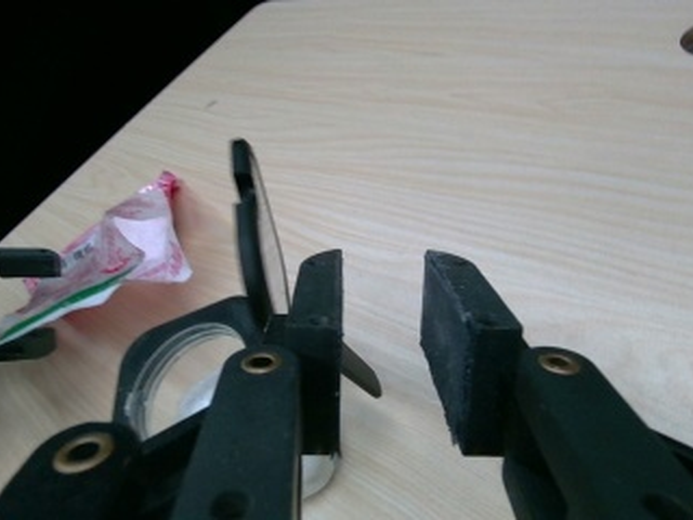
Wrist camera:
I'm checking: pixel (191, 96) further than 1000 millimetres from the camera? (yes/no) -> no
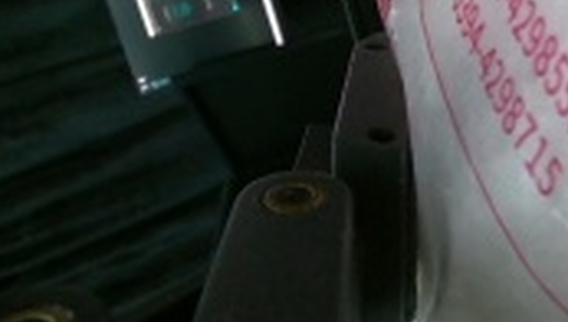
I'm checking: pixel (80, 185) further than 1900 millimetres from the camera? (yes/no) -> yes
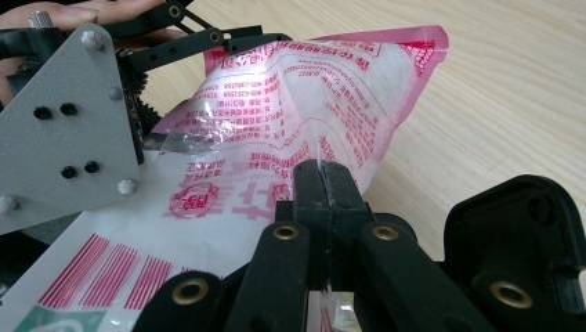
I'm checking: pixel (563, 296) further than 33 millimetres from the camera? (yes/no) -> yes
